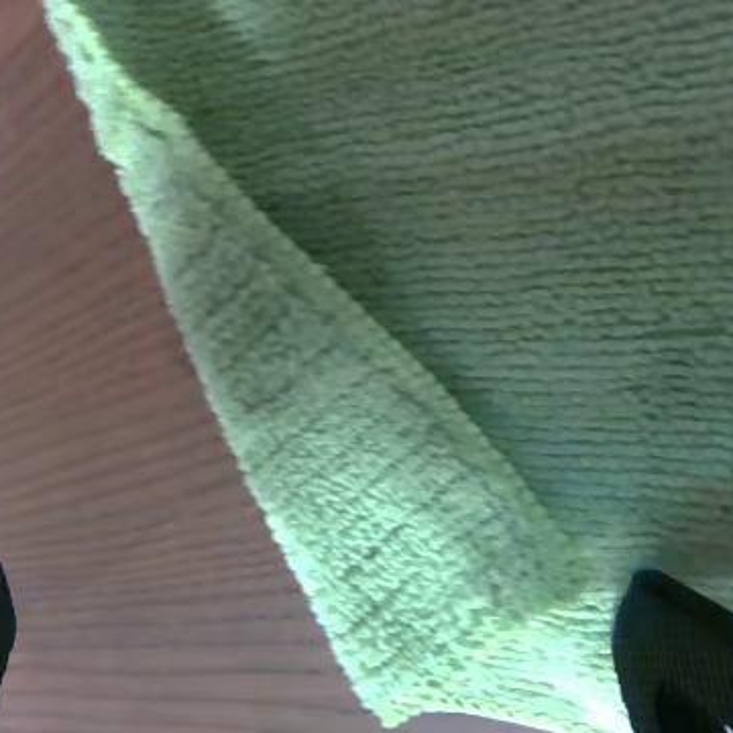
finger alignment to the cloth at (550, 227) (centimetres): right by 3.5 and up by 4.9
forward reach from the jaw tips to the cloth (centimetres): 2.1
